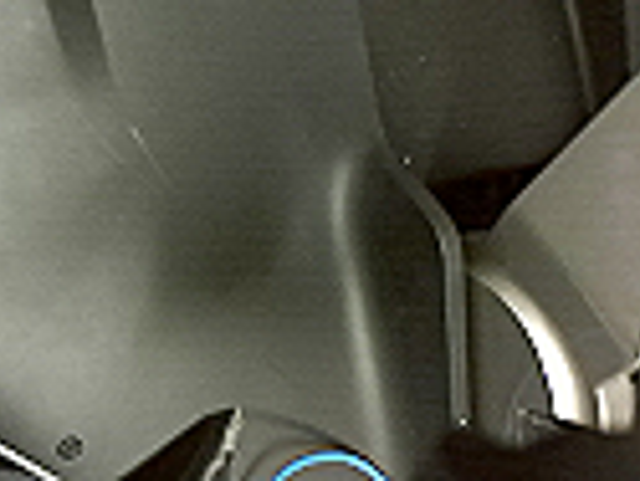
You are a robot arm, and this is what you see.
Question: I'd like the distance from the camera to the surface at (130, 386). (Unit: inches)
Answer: 8.3

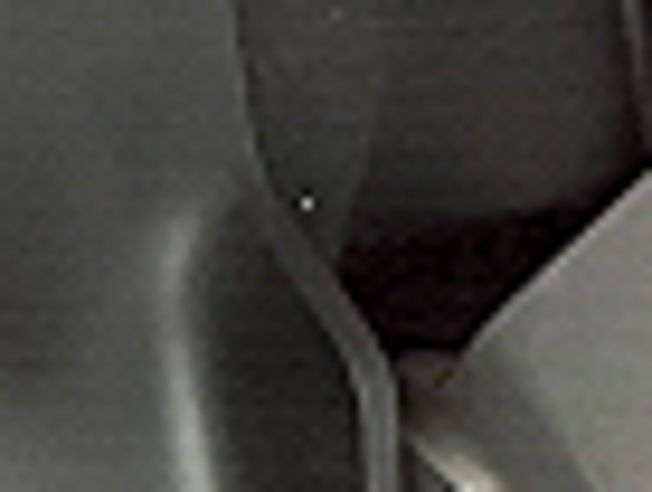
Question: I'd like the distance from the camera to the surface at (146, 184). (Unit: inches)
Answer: 8.7

